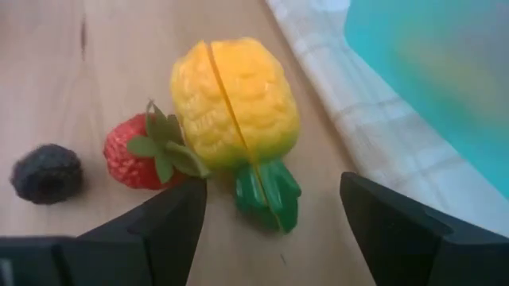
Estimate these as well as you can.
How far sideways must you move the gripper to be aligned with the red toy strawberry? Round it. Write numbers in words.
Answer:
Five centimetres to the left.
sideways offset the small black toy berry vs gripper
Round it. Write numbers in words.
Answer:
Nine centimetres to the left.
